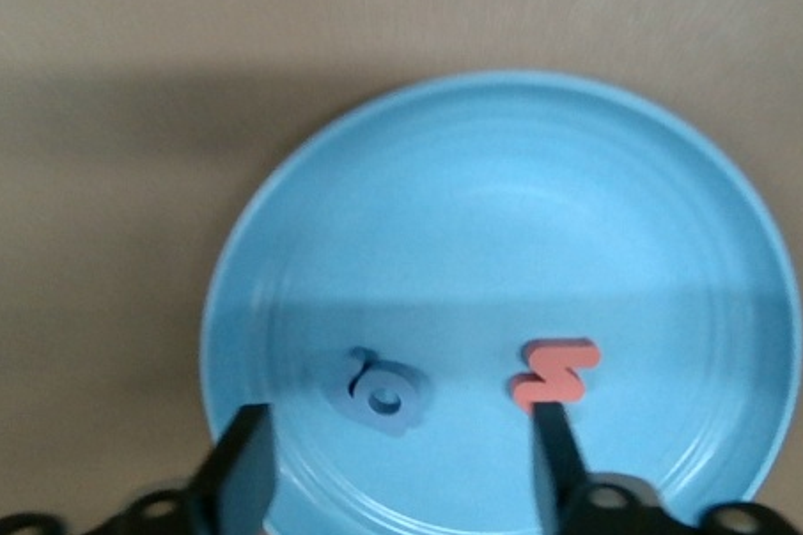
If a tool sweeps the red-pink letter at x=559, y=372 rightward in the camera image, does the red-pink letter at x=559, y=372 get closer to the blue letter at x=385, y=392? no
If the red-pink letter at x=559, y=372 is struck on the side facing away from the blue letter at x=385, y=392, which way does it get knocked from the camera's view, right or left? left
